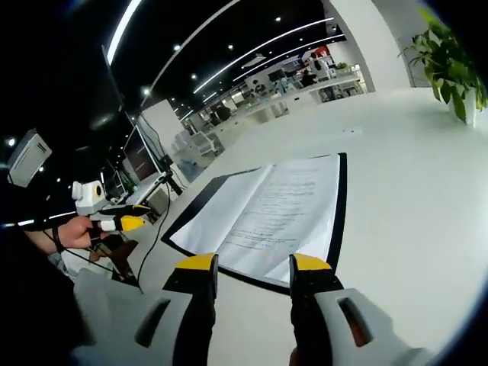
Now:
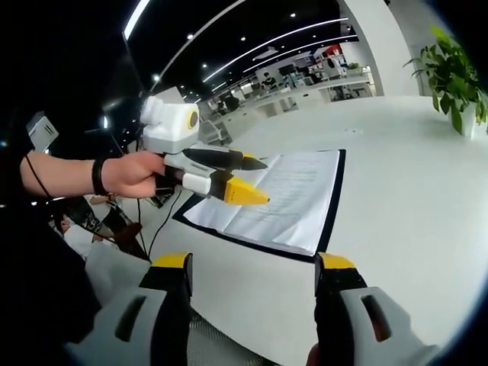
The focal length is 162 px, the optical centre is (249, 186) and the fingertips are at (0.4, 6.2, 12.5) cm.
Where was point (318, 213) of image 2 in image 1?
[321, 234]
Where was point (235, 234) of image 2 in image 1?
[224, 265]
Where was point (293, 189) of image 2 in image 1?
[289, 206]
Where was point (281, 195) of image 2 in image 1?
[275, 215]
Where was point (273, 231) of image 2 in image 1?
[266, 262]
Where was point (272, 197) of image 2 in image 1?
[265, 217]
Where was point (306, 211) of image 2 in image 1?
[306, 234]
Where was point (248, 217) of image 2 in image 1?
[237, 244]
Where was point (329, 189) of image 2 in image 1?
[332, 202]
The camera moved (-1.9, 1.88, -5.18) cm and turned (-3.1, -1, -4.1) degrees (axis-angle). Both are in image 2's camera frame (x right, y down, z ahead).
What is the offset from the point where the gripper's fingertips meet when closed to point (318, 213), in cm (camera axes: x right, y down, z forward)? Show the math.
In image 1: (321, 234)
Lens distortion: too large to triangulate
Depth ≈ 24.2 cm
Right of the camera ≈ 11.1 cm
Down from the camera ≈ 4.3 cm
Offset = (right, down, depth) - fingertips = (11.1, 4.3, 24.2) - (0.4, 6.2, 12.5) = (10.7, -1.9, 11.7) cm
Between the fingers? no
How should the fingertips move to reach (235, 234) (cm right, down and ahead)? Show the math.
In image 1: (224, 265)
Lens distortion: too large to triangulate
Depth ≈ 29.1 cm
Right of the camera ≈ -2.6 cm
Down from the camera ≈ 8.9 cm
Offset = (right, down, depth) - fingertips = (-2.6, 8.9, 29.1) - (0.4, 6.2, 12.5) = (-3.0, 2.7, 16.6) cm
Between the fingers? no
